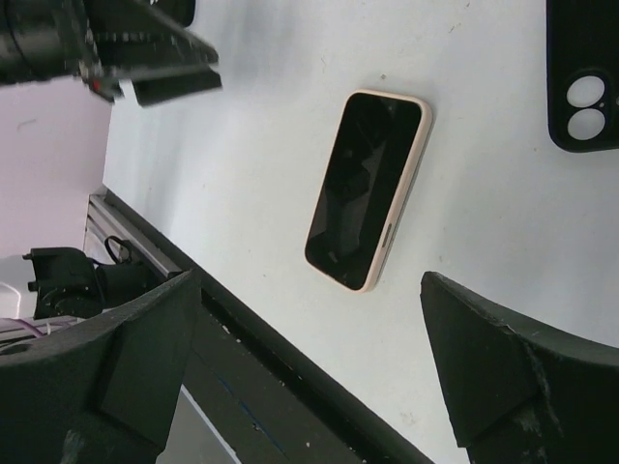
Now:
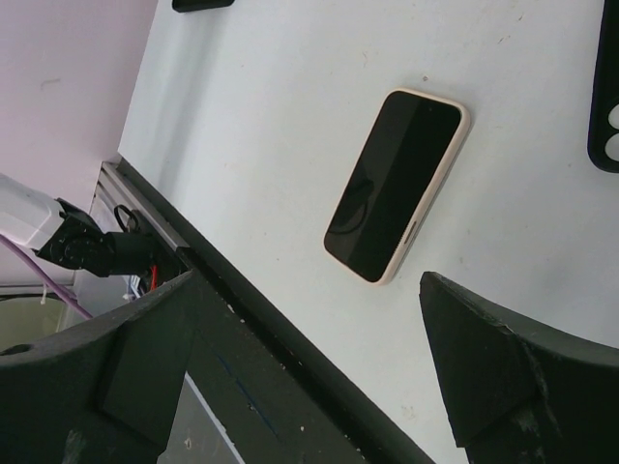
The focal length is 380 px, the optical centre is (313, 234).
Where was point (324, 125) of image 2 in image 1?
[292, 135]
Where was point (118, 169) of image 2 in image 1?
[105, 200]
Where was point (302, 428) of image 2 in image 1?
[308, 444]
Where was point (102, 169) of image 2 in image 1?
[90, 202]
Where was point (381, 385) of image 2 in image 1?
[378, 393]
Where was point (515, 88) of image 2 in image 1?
[472, 76]
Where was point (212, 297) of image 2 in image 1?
[207, 319]
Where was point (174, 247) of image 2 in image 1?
[166, 273]
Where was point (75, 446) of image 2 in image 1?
on the gripper
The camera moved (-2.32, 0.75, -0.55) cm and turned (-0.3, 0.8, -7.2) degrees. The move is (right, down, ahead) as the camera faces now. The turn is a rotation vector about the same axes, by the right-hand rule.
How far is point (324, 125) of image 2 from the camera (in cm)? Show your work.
Same point in image 1: (292, 135)
Lens distortion: small
Without the rotation = (292, 135) rotated by (0.3, -0.8, 7.2) degrees = (299, 131)
Parallax in x = 299 − 324 = -25 px
Pixels from centre = 299 − 313 = -14 px
Depth = (focal length × move right − pixels from centre × move ahead) ÷ parallax = (380 × (-2.32) − (-14) × (-0.55)) ÷ (-25) = (-881.6 − 7.7) ÷ (-25) = -889.3 ÷ (-25) = 35.6 cm
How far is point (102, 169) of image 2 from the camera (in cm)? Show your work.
Same point in image 1: (90, 202)
Lens distortion: small
Without the rotation = (90, 202) rotated by (0.3, -0.8, 7.2) degrees = (89, 171)
Parallax in x = 89 − 102 = -13 px
Pixels from centre = 89 − 313 = -224 px
Depth = (focal length × move right − pixels from centre × move ahead) ÷ parallax = (380 × (-2.32) − (-224) × (-0.55)) ÷ (-13) = (-881.6 − 123.2) ÷ (-13) = -1004.8 ÷ (-13) = 77.3 cm
